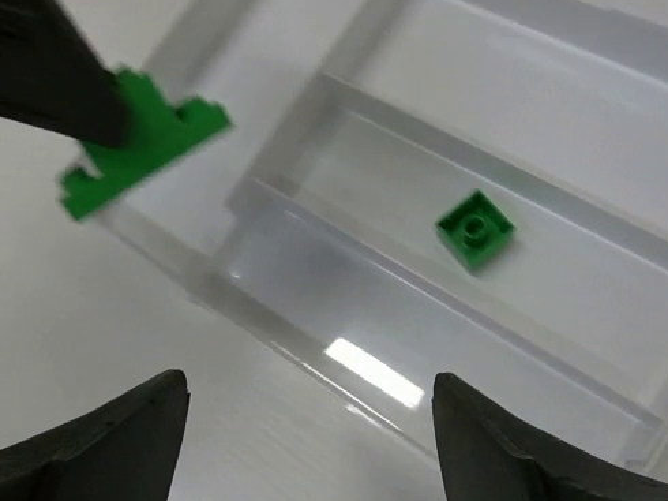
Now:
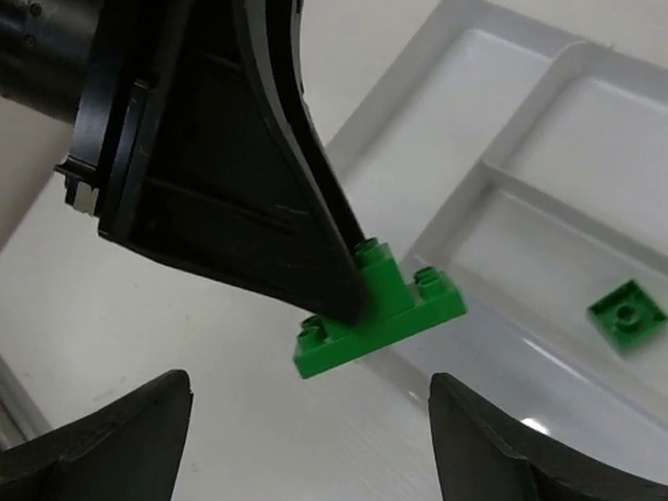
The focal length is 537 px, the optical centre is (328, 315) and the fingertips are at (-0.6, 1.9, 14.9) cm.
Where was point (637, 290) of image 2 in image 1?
[482, 201]
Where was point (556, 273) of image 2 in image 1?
[404, 191]
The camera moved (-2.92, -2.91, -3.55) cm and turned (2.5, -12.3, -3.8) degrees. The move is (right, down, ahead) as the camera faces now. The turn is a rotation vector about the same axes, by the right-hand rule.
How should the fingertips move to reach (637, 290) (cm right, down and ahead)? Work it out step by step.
In image 1: (482, 201)
Lens distortion: small
With the camera's turn undone = (482, 201) rotated by (-2.5, 12.3, 3.8) degrees = (623, 231)
Parallax in y = 231 - 290 = -59 px
Pixels from centre = 231 - 315 = -84 px
Depth = (focal length * move down - pixels from centre * move ahead) / parallax = (537 * (-2.91) - (-84) * (-3.55)) / (-59) = (-1562.67 - 298.2) / (-59) = -1860.87 / (-59) = 31.5 cm
Right of the camera ~ 18.3 cm
Down from the camera ~ -1.5 cm
From the fingertips = (right, down, depth) - fingertips = (18.3, -1.5, 31.5) - (-0.6, 1.9, 14.9) = (18.9, -3.4, 16.6) cm
Would the fingertips close on that exact spot? no
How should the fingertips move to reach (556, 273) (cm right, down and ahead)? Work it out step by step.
In image 1: (404, 191)
Lens distortion: small
With the camera's turn undone = (404, 191) rotated by (-2.5, 12.3, 3.8) degrees = (534, 219)
Parallax in y = 219 - 273 = -54 px
Pixels from centre = 219 - 315 = -96 px
Depth = (focal length * move down - pixels from centre * move ahead) / parallax = (537 * (-2.91) - (-96) * (-3.55)) / (-54) = (-1562.67 - 340.8) / (-54) = -1903.47 / (-54) = 35.2 cm
Right of the camera ~ 15.1 cm
Down from the camera ~ -2.8 cm
From the fingertips = (right, down, depth) - fingertips = (15.1, -2.8, 35.2) - (-0.6, 1.9, 14.9) = (15.7, -4.7, 20.3) cm
Would the fingertips close on that exact spot? no
